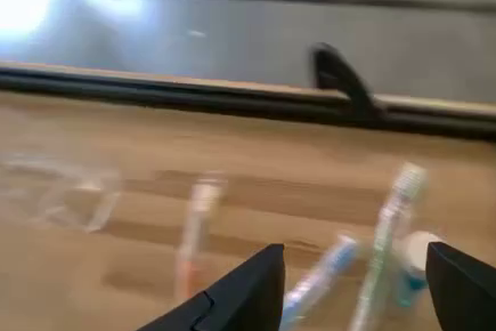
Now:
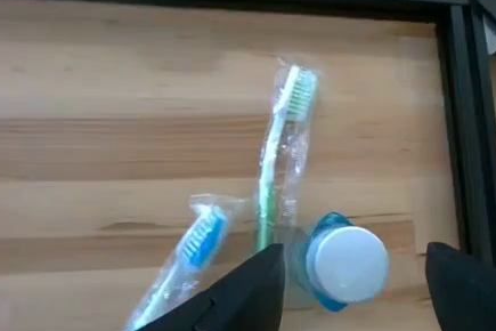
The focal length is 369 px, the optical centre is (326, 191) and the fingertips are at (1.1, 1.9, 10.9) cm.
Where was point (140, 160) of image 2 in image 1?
[313, 207]
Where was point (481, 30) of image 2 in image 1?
out of view
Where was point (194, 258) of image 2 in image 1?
[331, 267]
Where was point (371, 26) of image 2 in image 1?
[467, 145]
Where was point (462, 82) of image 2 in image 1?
out of view
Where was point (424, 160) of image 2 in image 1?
out of view
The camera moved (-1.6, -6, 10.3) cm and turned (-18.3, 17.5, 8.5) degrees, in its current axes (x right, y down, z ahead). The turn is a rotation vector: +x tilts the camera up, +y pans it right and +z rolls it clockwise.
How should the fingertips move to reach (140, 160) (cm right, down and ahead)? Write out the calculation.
In image 1: (313, 207)
Lens distortion: small
Without the rotation = (313, 207) rotated by (18.3, -17.5, -8.5) degrees = (185, 94)
Shift in y = 94 - 160 = -66 px
Pixels from centre = 94 - 191 = -97 px
Depth = (focal length * move down - pixels from centre * move ahead) / shift = (369 * (-6) - (-97) * 10.3) / (-66) = (-2214 - (-999.1)) / (-66) = -1214.9 / (-66) = 18.4 cm
Right of the camera = (x - centre x) * depth / focal length = (140 - 326) * 18.4 / 369 = -9.3 cm
Down from the camera = (y - centre y) * depth / focal length = (160 - 191) * 18.4 / 369 = -1.5 cm
From the fingertips = (right, down, depth) - fingertips = (-9.3, -1.5, 18.4) - (1.1, 1.9, 10.9) = (-10.4, -3.4, 7.5) cm
Between the fingers? no
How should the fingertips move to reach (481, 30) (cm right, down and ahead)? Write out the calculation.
In image 1: out of view, so can't triangulate
Depth by eye ~ 21.2 cm
Right of the camera ~ 9.0 cm
Down from the camera ~ -9.4 cm
From the fingertips = (right, down, depth) - fingertips = (9.0, -9.4, 21.2) - (1.1, 1.9, 10.9) = (7.9, -11.3, 10.3) cm
Between the fingers? no
